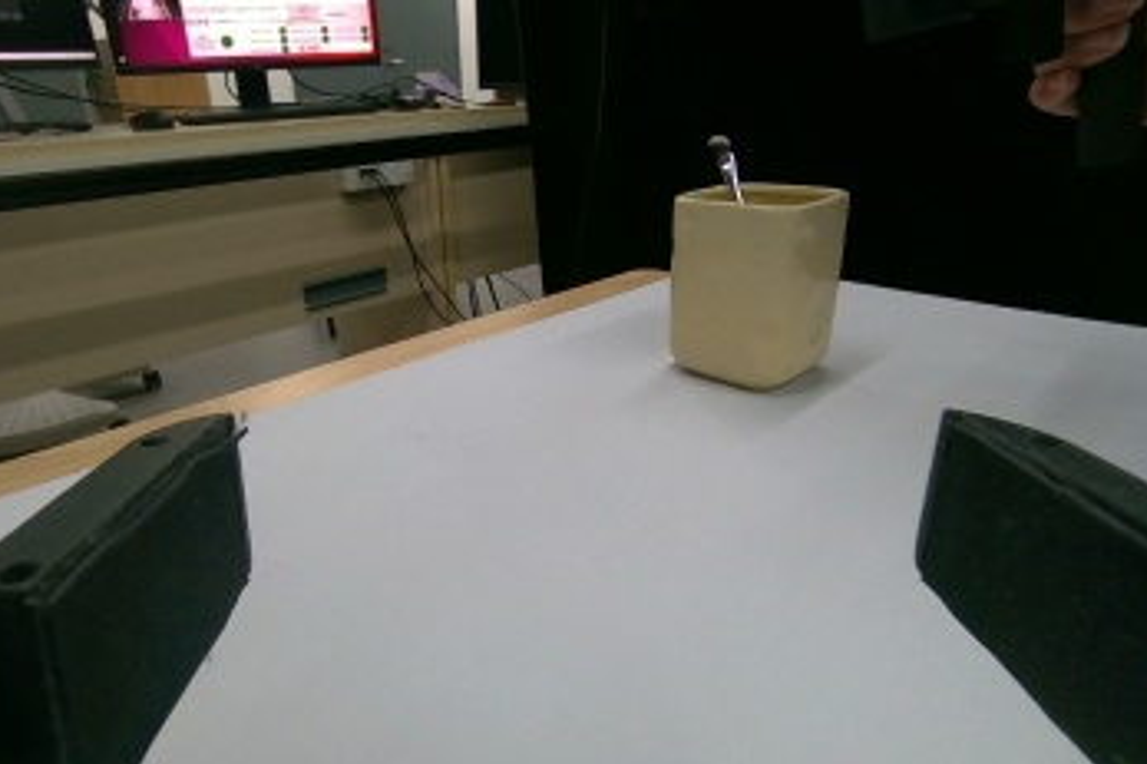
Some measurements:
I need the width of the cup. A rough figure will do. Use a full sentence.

The physical width of the cup comes out to 10 centimeters.

